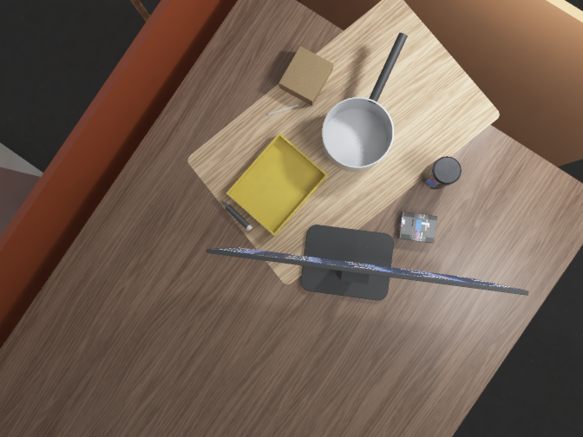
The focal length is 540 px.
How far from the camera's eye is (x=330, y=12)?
6.246 feet

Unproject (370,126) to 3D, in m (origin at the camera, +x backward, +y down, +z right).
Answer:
(-1.380, -0.235, 0.202)

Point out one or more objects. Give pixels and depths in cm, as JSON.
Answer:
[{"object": "monitor", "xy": [354, 251], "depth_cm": 136.1}, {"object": "tray", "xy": [277, 184], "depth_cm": 138.3}, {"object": "can", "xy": [442, 172], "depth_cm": 125.1}, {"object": "pot", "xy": [361, 125], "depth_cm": 138.1}]

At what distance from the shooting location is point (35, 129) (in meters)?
2.344

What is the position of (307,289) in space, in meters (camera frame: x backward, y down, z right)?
(-1.361, 0.178, 0.040)

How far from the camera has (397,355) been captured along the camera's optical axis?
135.7cm

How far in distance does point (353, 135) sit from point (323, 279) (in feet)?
1.228

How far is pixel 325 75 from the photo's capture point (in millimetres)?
1347

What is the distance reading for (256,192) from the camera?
4.539 ft

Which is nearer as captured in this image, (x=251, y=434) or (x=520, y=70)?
(x=251, y=434)

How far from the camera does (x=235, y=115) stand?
55.04 inches

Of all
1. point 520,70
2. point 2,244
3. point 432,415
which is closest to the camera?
point 2,244

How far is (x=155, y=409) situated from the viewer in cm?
137.2

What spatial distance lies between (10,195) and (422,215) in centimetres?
162.2

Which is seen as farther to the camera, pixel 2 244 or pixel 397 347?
pixel 397 347

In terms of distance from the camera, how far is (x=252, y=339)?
1371 mm

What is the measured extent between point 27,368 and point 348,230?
35.79 inches

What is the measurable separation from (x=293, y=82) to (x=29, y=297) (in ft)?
3.124
